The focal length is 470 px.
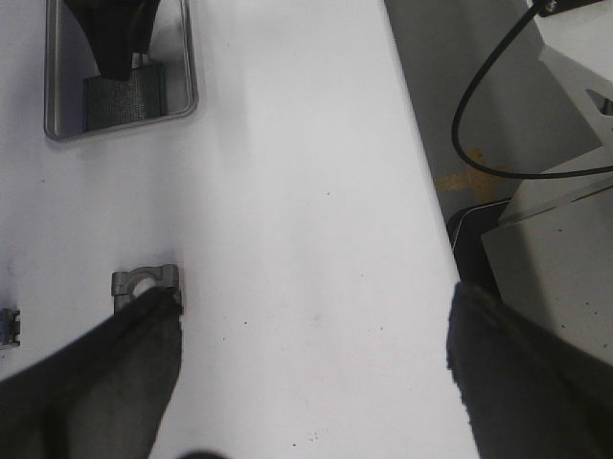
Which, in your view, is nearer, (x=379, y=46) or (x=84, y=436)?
(x=84, y=436)

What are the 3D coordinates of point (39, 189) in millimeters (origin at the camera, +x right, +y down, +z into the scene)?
(-238, -16, 420)

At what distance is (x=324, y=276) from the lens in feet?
1.19

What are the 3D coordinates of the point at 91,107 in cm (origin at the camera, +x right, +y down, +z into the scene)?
(-19.8, -9.3, 43.4)

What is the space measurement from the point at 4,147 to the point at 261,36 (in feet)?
0.85

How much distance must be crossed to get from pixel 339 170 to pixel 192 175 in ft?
0.41

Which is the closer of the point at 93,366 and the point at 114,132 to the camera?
the point at 93,366

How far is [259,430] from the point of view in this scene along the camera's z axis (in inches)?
13.35

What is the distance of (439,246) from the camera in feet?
1.17

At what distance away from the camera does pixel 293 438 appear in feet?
1.10

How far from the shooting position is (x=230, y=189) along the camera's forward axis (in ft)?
1.30

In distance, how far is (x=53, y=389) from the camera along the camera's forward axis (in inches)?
2.67

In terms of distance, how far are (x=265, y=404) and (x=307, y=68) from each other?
28.0 centimetres

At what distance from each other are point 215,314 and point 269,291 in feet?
0.15

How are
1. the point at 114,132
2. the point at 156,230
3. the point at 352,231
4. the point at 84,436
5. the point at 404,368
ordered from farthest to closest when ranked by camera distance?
the point at 114,132, the point at 156,230, the point at 352,231, the point at 404,368, the point at 84,436

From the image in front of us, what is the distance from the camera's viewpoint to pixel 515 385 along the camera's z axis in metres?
0.08

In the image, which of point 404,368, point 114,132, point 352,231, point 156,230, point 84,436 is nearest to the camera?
point 84,436

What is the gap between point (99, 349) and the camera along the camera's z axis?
0.08m

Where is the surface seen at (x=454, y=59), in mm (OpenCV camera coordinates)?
(374, -378, 1200)

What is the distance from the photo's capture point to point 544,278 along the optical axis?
724 mm

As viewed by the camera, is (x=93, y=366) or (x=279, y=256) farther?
(x=279, y=256)

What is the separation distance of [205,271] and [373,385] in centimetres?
15.6
